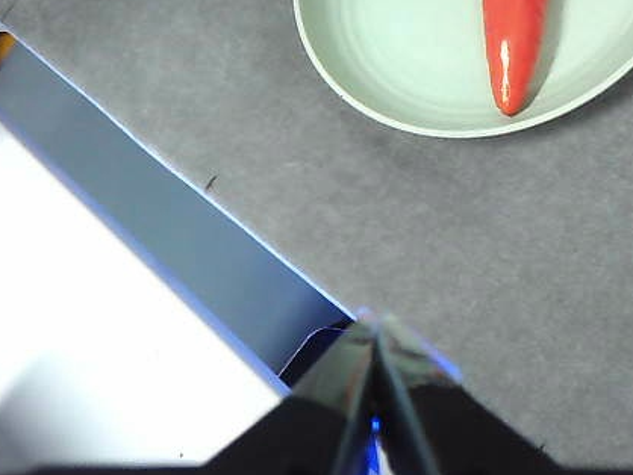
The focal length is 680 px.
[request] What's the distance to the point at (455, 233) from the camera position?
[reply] Approximately 12.8 in.
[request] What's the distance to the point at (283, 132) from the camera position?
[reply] Approximately 14.9 in.
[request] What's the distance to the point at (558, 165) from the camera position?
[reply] Approximately 12.3 in.
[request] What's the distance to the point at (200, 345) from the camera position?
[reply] Approximately 14.5 in.
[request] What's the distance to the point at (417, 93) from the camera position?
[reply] Approximately 13.6 in.
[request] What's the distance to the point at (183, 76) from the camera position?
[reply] Approximately 16.3 in.
